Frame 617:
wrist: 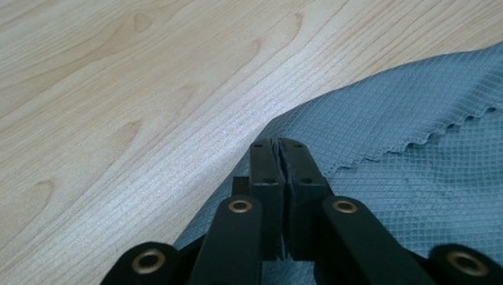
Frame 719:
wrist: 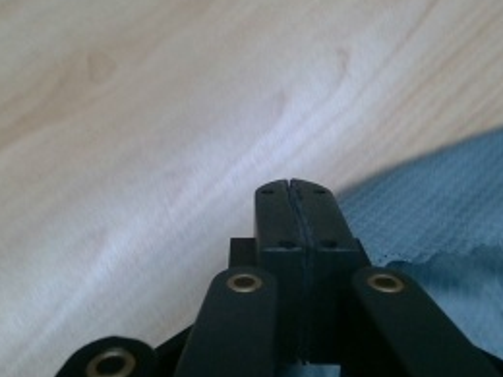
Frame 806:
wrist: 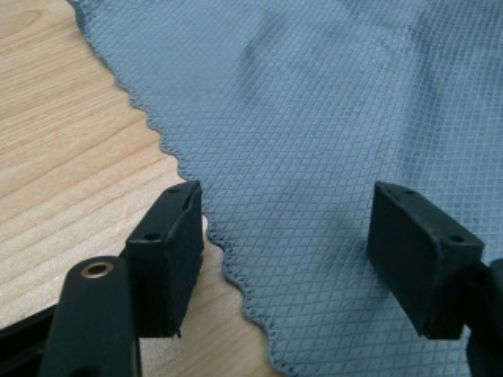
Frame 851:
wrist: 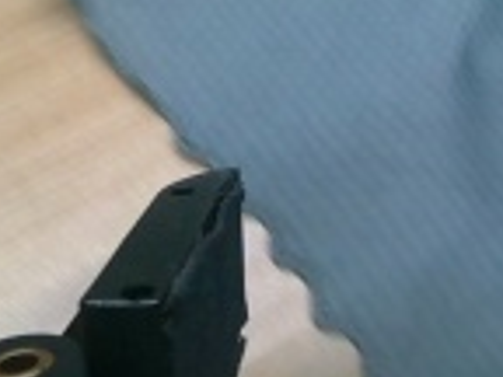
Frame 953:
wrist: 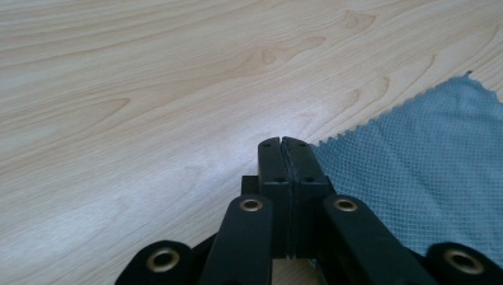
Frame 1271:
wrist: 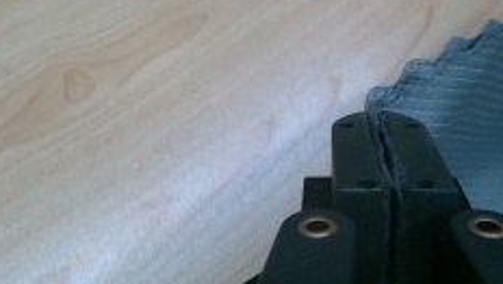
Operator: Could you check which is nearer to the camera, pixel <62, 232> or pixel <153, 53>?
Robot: Pixel <62, 232>
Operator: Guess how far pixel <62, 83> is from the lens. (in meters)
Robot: 0.188 m
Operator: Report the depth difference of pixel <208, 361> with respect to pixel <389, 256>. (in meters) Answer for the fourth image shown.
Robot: -0.048 m
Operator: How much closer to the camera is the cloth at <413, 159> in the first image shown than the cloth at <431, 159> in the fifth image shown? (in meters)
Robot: 0.065 m
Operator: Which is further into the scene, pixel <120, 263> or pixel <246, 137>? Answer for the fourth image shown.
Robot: Pixel <246, 137>
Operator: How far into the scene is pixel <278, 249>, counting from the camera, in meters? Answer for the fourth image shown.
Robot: 0.133 m
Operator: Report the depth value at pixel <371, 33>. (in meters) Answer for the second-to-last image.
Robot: 0.247 m
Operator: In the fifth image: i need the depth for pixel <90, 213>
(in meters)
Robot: 0.140 m
